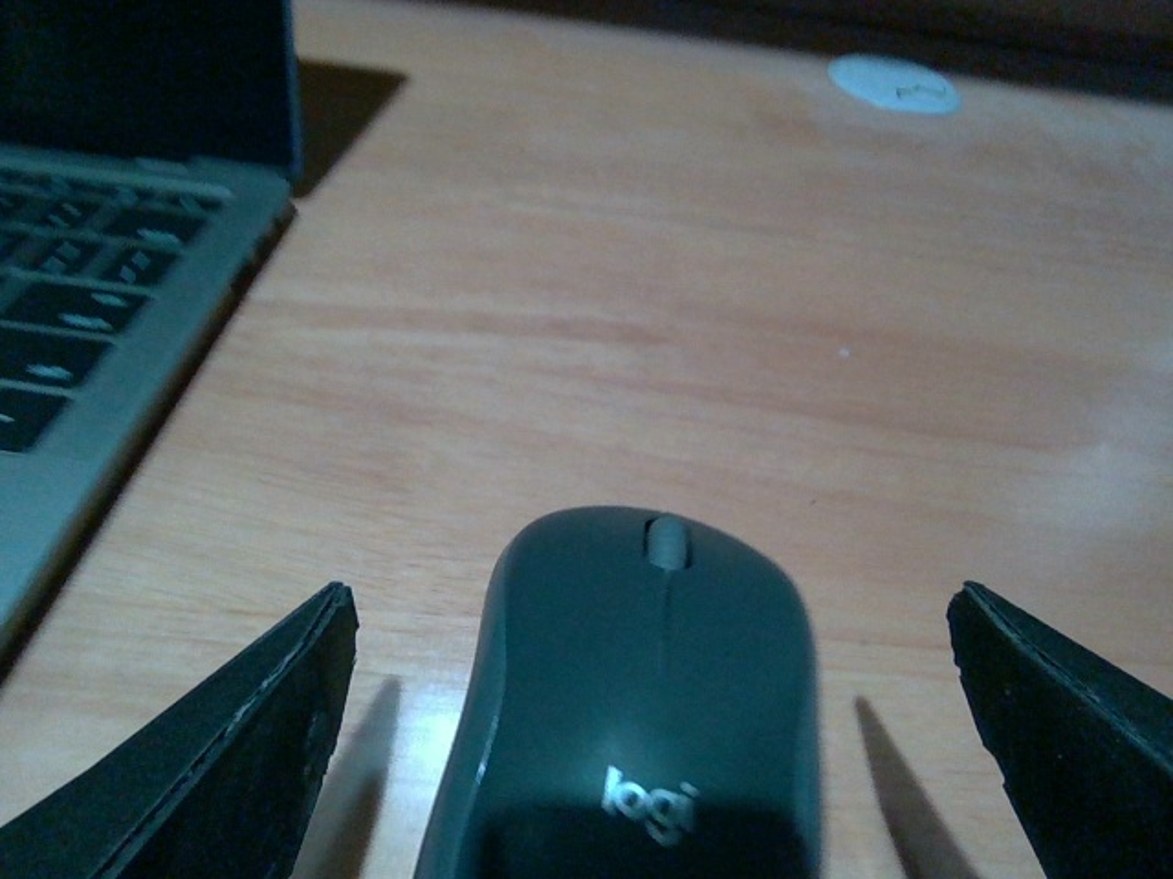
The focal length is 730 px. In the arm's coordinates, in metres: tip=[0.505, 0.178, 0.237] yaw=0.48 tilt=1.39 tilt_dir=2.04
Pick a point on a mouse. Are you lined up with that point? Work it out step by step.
Mouse: at (635, 715)
Going straight down, the gripper lands at: (637, 640)
Offset right in the image ≈ -0.001 m
Offset up in the image ≈ -0.012 m
Image right, in the arm's axes = (cos(yaw), sin(yaw)) = (cos(0.48), sin(0.48)) = (0.887, 0.462)
Image up, in the arm's axes = (-sin(yaw), cos(yaw)) = (-0.462, 0.887)
Move = offset right × image right + offset up × image up = -0.001 × (0.887, 0.462) + (-0.012) × (-0.462, 0.887) = (0.005, -0.011) m
Target = tip + move = (0.505, 0.178) + (0.005, -0.011) = (0.510, 0.167) m
Distance to move = √(0.005² + (-0.011)²) = 0.012 m
Lined up (within 0.02 m)? 0.012 < 0.02, so yes
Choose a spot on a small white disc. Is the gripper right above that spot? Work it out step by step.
Small white disc: at (893, 85)
Going straight down, the gripper lands at: (637, 640)
Offset right in the image ≈ 0.162 m
Offset up in the image ≈ 0.377 m
Image right, in the arm's axes = (cos(yaw), sin(yaw)) = (cos(0.48), sin(0.48)) = (0.887, 0.462)
Image up, in the arm's axes = (-sin(yaw), cos(yaw)) = (-0.462, 0.887)
Move = offset right × image right + offset up × image up = 0.162 × (0.887, 0.462) + 0.377 × (-0.462, 0.887) = (-0.030, 0.409) m
Target = tip + move = (0.505, 0.178) + (-0.030, 0.409) = (0.475, 0.587) m
Distance to move = √((-0.030)² + 0.409²) = 0.410 m
Lined up (within 0.02 m)? 0.410 ≥ 0.02, so no
